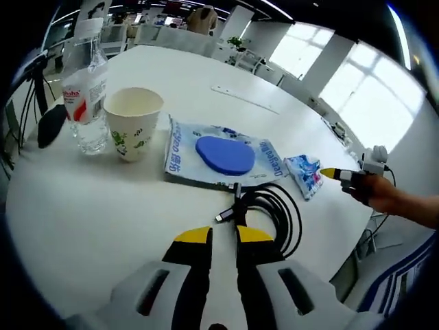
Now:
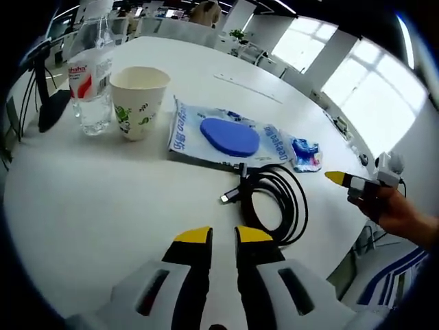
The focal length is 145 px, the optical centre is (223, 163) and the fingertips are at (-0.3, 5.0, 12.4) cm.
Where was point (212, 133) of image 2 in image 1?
[207, 153]
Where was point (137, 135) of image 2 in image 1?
[133, 156]
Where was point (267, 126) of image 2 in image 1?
[262, 142]
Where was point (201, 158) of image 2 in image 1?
[196, 179]
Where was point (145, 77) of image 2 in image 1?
[139, 100]
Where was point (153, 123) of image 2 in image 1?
[149, 145]
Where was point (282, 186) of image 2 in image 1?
[276, 202]
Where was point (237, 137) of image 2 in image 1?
[232, 155]
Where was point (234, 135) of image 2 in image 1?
[230, 153]
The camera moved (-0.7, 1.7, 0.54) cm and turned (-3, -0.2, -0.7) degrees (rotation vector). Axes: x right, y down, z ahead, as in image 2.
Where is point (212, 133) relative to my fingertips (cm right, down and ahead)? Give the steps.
In image 1: (207, 153)
Lens distortion: small
Corrected for the turn = (207, 153) rotated by (3, 0.2, 0.7) degrees = (208, 145)
Disparity in y = 145 - 133 = 12 px
Pixels from centre = 145 - 163 = -18 px
Depth = (focal length × move down - pixels from centre × move ahead) / disparity = (145 × 1.7 - (-18) × 0.54) / 12 = (246.5 - (-9.72)) / 12 = 256.22 / 12 = 21.4 cm
Right of the camera = (x - centre x) × depth / focal length = (212 - 223) × 21.4 / 145 = -1.6 cm
Down from the camera = (y - centre y) × depth / focal length = (133 - 163) × 21.4 / 145 = -4.4 cm
Offset = (right, down, depth) - fingertips = (-1.6, -4.4, 21.4) - (-0.3, 5.0, 12.4) = (-1.3, -9.4, 9.0) cm
Is that point where the fingertips would close? no
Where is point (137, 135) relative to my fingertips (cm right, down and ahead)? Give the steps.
In image 1: (133, 156)
Lens distortion: too large to triangulate
Estimated depth ≈ 15.6 cm
Right of the camera ≈ -10.8 cm
Down from the camera ≈ -3.6 cm
Offset = (right, down, depth) - fingertips = (-10.8, -3.6, 15.6) - (-0.3, 5.0, 12.4) = (-10.5, -8.6, 3.2) cm
Is that point where the fingertips would close? no
